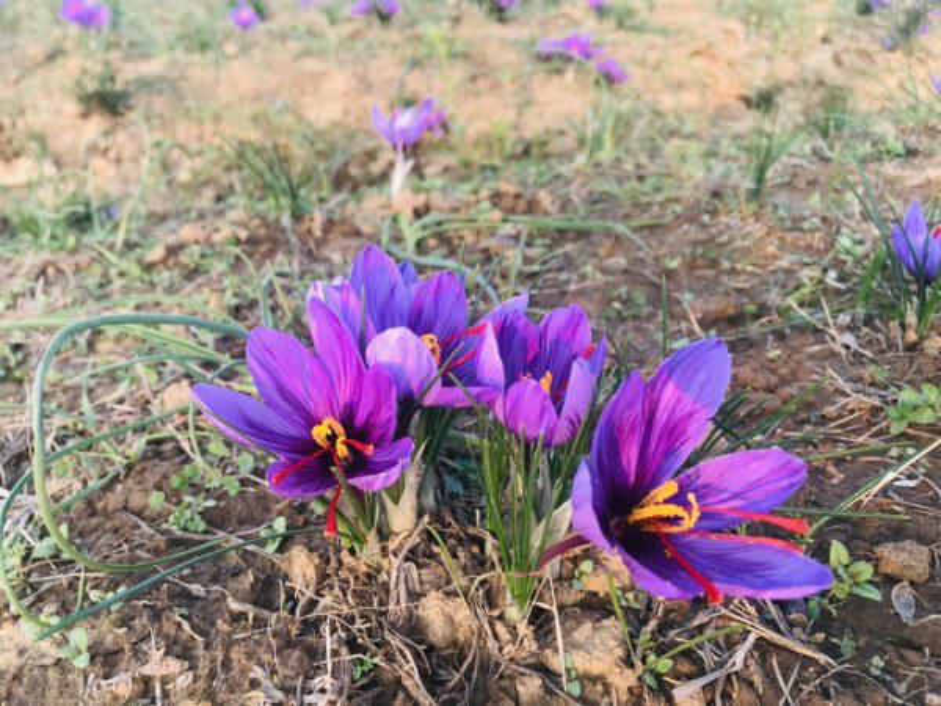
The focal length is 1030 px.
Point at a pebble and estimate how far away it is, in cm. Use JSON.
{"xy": [905, 560], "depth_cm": 33.9}
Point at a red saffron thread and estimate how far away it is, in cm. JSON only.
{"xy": [762, 518], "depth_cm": 27.5}
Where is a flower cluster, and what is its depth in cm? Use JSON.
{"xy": [537, 405], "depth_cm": 28.8}
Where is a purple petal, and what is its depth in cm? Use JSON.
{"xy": [753, 568], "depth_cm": 27.4}
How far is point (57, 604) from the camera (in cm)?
35.9
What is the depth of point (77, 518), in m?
0.400
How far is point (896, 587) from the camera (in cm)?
33.9
